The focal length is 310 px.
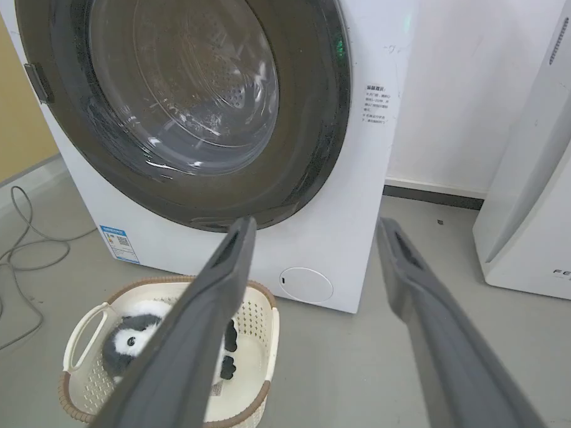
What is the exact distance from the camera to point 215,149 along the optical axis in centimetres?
53.1

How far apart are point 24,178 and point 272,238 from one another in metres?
1.013

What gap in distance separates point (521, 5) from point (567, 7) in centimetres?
19.2

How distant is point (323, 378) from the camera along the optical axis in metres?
0.568

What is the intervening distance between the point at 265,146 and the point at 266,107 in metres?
0.057

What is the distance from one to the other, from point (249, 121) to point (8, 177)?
0.998 m

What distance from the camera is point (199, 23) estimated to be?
41.2 centimetres

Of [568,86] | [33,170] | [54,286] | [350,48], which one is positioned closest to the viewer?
[350,48]

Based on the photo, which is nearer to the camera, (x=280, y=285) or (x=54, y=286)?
(x=280, y=285)

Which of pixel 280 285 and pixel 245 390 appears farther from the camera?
pixel 280 285

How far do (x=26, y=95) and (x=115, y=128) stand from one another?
2.515 ft

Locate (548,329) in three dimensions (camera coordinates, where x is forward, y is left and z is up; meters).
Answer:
(0.610, -0.571, -0.252)

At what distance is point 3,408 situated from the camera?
1.799 feet

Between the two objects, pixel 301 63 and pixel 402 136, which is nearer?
pixel 301 63

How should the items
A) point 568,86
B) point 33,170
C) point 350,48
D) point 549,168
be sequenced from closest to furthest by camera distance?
1. point 350,48
2. point 568,86
3. point 549,168
4. point 33,170

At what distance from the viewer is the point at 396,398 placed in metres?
0.533

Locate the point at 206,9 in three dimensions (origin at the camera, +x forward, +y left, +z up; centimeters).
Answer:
(39.2, 10.1, 26.3)

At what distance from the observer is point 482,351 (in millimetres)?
60

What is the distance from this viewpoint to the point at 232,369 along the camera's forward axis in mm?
526

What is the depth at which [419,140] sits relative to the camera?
866 mm

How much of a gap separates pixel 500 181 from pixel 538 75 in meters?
0.237

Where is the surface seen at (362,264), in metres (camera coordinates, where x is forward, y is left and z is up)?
(0.541, -0.138, -0.090)

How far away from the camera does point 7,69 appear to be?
36.92 inches
